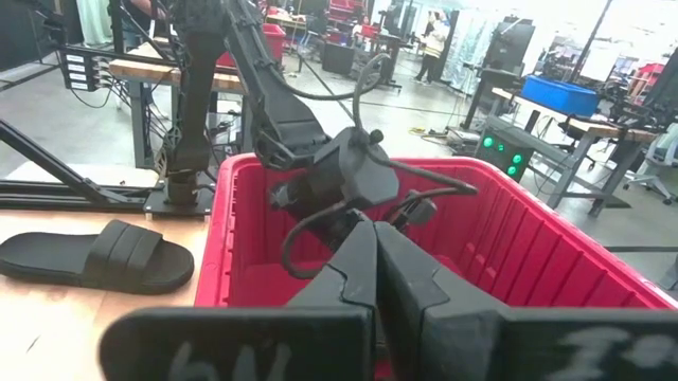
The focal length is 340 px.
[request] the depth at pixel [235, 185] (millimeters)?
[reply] Around 457 mm.
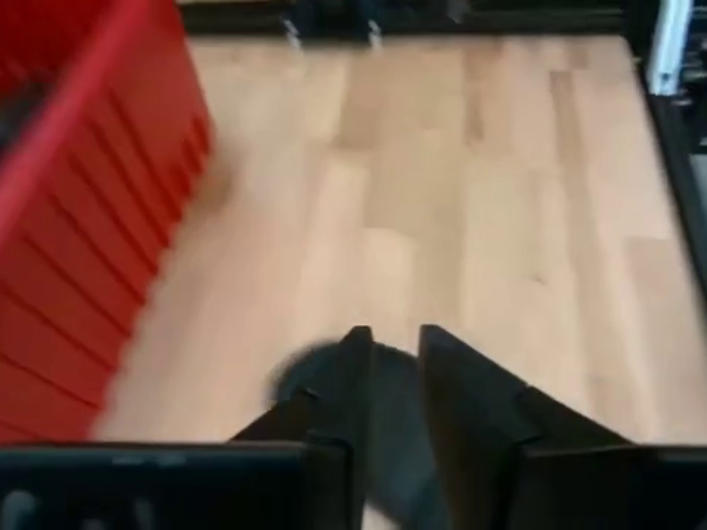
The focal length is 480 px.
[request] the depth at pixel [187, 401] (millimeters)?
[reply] Around 388 mm.
